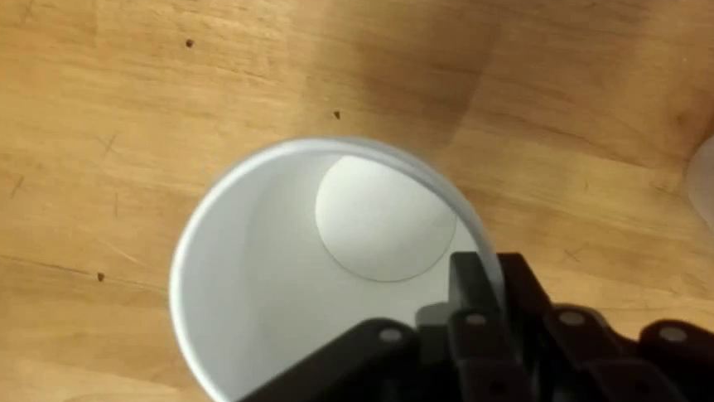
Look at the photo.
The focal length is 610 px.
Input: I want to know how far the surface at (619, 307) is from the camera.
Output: Roughly 39.3 centimeters
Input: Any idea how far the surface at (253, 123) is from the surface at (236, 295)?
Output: Roughly 18.4 centimeters
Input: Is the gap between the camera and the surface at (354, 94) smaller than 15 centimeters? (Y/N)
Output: N
